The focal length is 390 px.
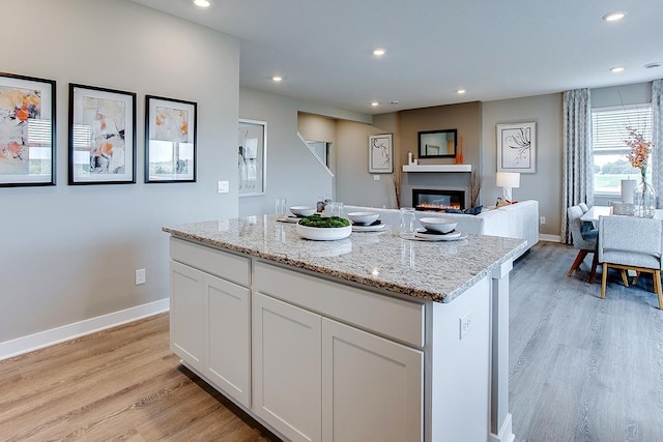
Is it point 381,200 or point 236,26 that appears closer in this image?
point 236,26

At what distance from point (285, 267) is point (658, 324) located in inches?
128

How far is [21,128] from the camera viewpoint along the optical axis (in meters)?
2.47

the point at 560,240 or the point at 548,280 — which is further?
the point at 560,240

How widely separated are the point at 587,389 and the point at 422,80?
4.54m

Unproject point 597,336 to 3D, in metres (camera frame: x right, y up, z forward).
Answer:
(1.98, -0.86, 2.88)

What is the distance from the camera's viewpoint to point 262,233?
2.13 meters

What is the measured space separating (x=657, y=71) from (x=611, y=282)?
3.16m

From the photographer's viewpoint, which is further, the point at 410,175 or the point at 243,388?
the point at 410,175

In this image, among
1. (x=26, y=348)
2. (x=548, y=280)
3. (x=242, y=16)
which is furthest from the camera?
(x=548, y=280)

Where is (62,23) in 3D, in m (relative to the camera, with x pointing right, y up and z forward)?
(-1.83, 1.35, 2.64)

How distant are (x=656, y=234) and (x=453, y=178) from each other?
180 inches

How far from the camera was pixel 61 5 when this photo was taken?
8.62 ft

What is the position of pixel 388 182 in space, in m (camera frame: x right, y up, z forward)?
(1.31, 0.87, 8.78)

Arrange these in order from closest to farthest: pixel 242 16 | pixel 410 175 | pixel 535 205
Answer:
pixel 242 16 → pixel 535 205 → pixel 410 175

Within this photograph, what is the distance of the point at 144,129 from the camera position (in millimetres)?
3082

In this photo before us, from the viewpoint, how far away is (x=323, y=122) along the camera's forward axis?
353 inches

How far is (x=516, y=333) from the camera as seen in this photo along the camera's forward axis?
9.64 ft

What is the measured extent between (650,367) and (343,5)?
3326 mm

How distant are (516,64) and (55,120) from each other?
4.86 metres

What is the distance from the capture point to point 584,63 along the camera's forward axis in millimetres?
4766

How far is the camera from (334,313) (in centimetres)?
140

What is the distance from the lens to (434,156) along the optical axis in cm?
804
